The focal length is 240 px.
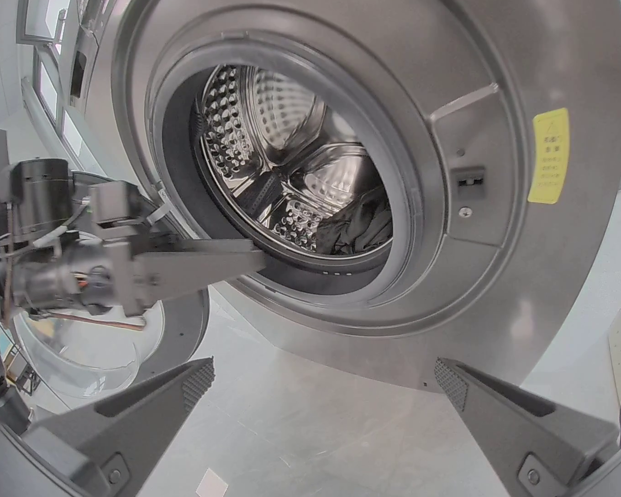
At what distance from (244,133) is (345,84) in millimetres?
470

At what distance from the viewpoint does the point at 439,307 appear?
21.4 cm

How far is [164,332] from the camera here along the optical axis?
390 millimetres

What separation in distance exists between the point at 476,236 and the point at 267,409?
24.30 inches

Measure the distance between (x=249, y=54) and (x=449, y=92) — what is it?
0.12 m

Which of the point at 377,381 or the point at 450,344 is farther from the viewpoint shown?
the point at 377,381

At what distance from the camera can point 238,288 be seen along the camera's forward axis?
1.395ft

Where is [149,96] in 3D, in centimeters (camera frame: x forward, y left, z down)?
(19.1, 16.9, -15.6)

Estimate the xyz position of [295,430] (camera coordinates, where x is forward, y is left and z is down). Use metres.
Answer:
(0.469, 0.038, 0.421)

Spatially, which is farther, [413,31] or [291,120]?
[291,120]

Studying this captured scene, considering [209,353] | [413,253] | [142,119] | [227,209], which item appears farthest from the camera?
[209,353]

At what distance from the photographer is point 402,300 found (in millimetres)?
235

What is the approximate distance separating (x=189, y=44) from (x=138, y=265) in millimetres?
164

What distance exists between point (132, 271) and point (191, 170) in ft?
0.77

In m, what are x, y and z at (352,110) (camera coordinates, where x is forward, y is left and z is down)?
(0.125, -0.024, -0.081)

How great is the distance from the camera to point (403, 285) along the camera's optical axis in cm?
21.5

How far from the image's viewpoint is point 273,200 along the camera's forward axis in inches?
22.18

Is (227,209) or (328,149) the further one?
(328,149)

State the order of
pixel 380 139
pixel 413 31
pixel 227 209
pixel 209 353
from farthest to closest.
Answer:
pixel 209 353
pixel 227 209
pixel 380 139
pixel 413 31

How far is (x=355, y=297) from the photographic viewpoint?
273 millimetres

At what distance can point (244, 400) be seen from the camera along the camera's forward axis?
57.9cm

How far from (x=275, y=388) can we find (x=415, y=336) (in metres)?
0.46

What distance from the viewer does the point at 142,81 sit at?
17.9cm
